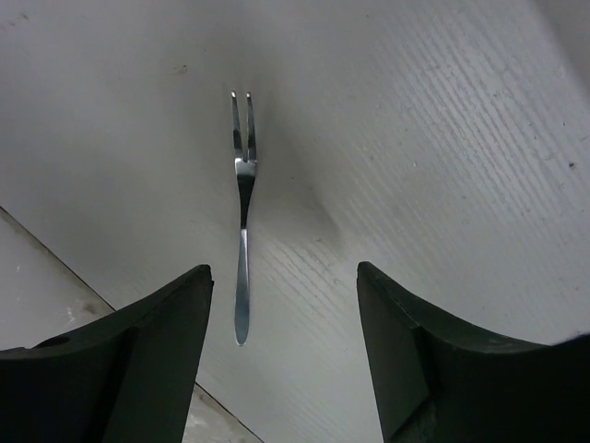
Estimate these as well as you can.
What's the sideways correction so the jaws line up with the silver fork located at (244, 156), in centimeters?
left by 1.7

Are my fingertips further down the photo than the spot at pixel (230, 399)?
no

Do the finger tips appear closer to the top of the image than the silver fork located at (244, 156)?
no

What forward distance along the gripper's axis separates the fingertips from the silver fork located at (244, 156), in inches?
1.7

